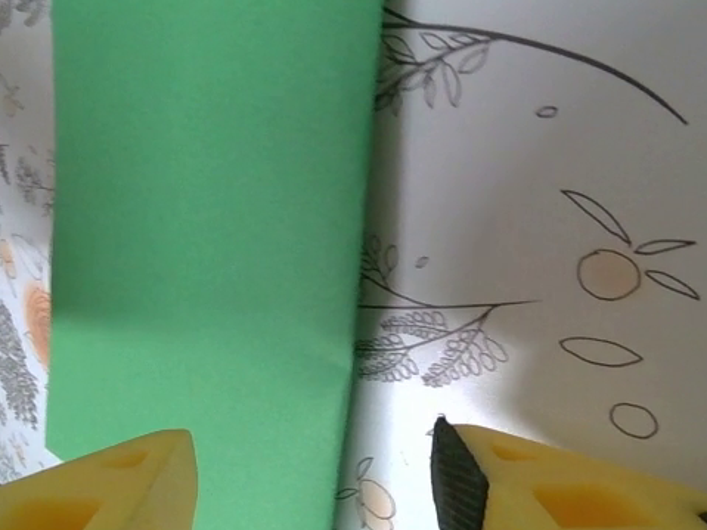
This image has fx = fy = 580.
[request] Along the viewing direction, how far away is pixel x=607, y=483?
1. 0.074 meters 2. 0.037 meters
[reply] 1
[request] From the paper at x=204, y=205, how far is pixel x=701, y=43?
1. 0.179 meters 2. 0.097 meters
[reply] 2
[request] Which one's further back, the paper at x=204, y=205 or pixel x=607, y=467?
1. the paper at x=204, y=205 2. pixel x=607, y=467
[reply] 1
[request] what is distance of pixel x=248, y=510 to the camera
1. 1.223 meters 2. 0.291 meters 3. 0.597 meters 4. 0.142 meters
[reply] 4
